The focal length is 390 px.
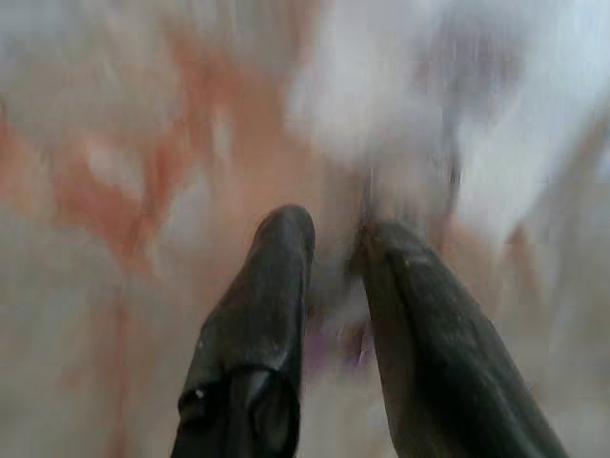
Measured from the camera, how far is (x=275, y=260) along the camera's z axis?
0.229ft

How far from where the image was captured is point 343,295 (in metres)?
0.11

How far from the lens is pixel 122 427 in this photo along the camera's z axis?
0.18m

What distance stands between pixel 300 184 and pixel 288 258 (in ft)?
0.15

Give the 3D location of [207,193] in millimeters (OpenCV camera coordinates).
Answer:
(-32, -11, 124)

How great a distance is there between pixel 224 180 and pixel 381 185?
0.05 meters

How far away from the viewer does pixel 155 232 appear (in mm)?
135

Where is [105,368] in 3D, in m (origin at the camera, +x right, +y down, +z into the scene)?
(-0.086, 0.061, 0.164)

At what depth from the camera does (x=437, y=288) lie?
63 mm

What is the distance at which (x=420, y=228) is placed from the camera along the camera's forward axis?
11.1cm

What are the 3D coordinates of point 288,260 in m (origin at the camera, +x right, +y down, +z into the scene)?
(-0.003, 0.006, 0.070)

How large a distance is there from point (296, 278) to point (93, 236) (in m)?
0.10

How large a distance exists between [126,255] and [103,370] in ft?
0.20

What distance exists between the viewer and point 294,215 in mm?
104

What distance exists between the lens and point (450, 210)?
11.3 centimetres

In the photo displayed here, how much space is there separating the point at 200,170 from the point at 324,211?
0.143ft

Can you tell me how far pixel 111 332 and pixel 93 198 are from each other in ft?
0.19

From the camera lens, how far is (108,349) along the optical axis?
0.16 meters
